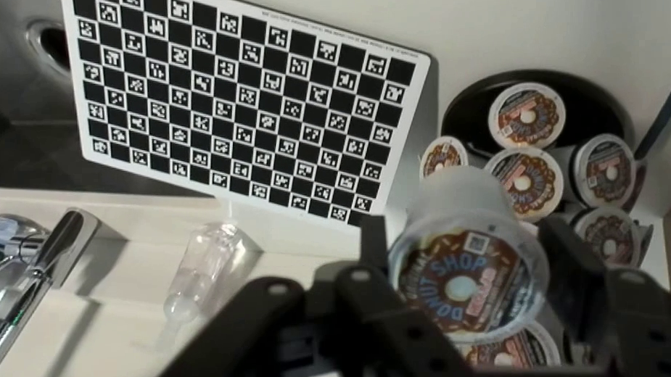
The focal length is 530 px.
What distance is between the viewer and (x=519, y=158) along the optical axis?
12.77 inches

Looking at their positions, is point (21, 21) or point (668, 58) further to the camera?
point (21, 21)

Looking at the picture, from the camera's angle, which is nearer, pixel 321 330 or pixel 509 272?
pixel 321 330

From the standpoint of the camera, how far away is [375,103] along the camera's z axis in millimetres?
436

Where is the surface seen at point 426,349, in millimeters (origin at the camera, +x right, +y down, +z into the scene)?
(16, 28, 91)

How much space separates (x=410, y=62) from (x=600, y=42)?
13.3cm

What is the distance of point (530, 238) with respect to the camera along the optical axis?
0.470 feet

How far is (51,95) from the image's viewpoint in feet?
3.108

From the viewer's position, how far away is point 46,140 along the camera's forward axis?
95.6 centimetres

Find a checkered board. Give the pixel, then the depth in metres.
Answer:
(245, 88), 0.454 metres

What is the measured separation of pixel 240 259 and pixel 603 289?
0.677 m

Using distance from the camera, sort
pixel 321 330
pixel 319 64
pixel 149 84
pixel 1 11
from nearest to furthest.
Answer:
1. pixel 321 330
2. pixel 319 64
3. pixel 149 84
4. pixel 1 11

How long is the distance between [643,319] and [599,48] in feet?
1.027

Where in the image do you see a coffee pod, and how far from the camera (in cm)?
(463, 280), 14.4 cm

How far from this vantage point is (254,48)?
43.0cm

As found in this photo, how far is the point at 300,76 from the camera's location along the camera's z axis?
0.437m

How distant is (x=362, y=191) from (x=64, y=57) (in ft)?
1.924

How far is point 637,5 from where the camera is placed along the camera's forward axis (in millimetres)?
326

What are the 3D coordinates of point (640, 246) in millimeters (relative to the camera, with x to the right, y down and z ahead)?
(195, 37, 331)
